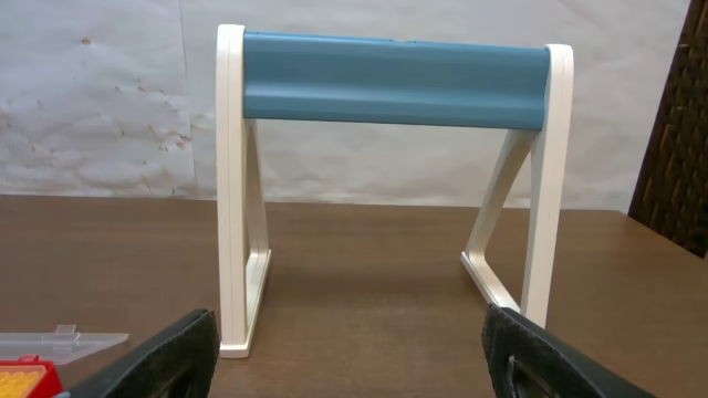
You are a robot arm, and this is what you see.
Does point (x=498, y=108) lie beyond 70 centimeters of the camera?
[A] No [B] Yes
[A] No
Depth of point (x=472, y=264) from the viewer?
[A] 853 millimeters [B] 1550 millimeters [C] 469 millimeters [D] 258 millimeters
[C] 469 millimeters
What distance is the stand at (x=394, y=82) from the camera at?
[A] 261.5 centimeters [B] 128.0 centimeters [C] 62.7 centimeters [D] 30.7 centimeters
[D] 30.7 centimeters
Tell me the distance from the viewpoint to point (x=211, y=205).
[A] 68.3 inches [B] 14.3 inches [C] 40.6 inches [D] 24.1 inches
[D] 24.1 inches
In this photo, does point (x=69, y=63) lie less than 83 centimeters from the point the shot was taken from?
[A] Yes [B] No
[A] Yes
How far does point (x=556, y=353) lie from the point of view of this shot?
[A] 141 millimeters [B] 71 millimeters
[B] 71 millimeters
